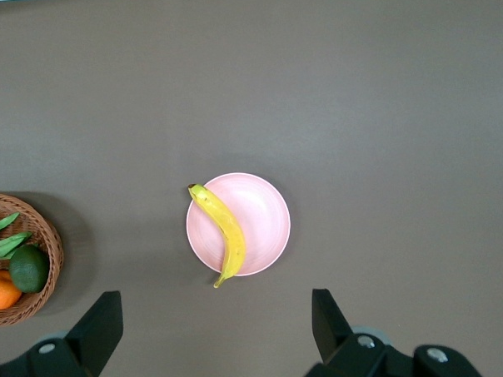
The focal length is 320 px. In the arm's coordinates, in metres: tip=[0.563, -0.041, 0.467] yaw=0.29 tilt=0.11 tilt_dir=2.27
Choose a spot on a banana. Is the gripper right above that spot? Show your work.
Banana: pixel (204, 197)
Going straight down, the gripper lands at: (241, 205)
Offset right in the picture ~ -0.066 m
Offset up in the picture ~ 0.020 m
Picture right, in the arm's axes = (cos(yaw), sin(yaw)) = (cos(0.29), sin(0.29)) = (0.958, 0.286)
Picture up, in the arm's axes = (-sin(yaw), cos(yaw)) = (-0.286, 0.958)
Move = offset right * picture right + offset up * picture up = -0.066 * (0.958, 0.286) + 0.020 * (-0.286, 0.958) = (-0.069, 0.000) m
Goal = tip + move = (0.563, -0.041) + (-0.069, 0.000) = (0.494, -0.041) m
Distance to move = sqrt((-0.069)**2 + 0.000**2) = 0.069 m
Lined up (within 0.02 m)? 0.069 >= 0.02, so no
